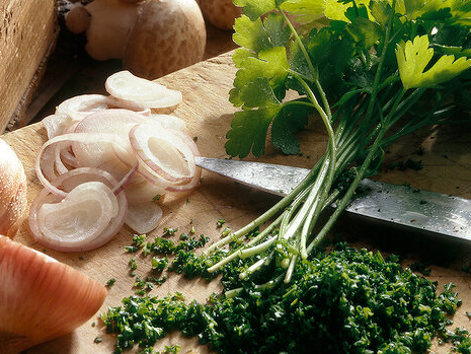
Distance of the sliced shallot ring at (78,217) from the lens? 55.9 centimeters
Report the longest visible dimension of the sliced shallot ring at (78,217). 3.4 centimeters
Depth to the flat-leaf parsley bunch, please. 58.8 centimeters
